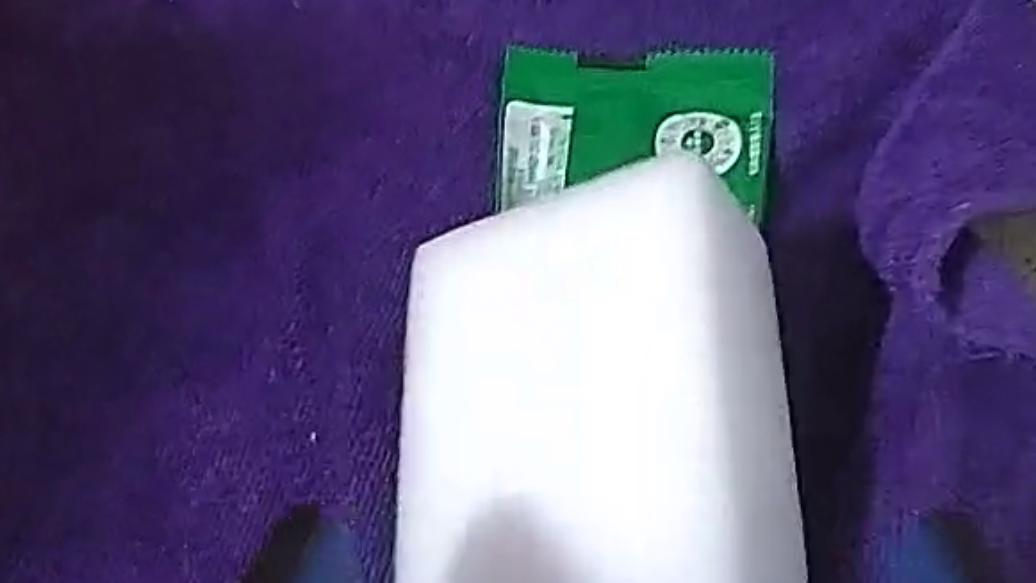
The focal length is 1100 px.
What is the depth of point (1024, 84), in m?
0.185
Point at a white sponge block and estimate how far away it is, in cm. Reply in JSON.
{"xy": [600, 503], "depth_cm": 13.2}
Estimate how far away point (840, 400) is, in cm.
17.7
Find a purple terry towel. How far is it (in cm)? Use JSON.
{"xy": [204, 54], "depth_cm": 23.6}
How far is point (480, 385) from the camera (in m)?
0.151
